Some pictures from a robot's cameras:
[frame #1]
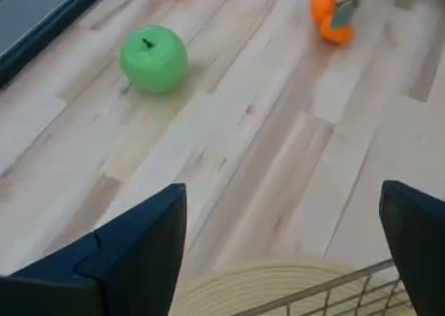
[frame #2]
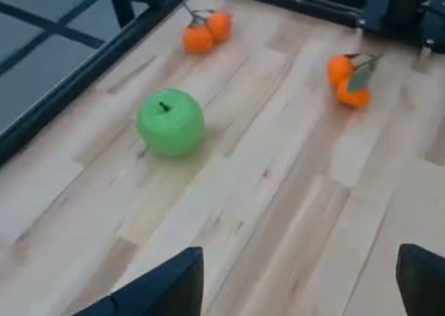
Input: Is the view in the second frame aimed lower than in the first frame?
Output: No
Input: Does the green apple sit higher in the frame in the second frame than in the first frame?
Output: No
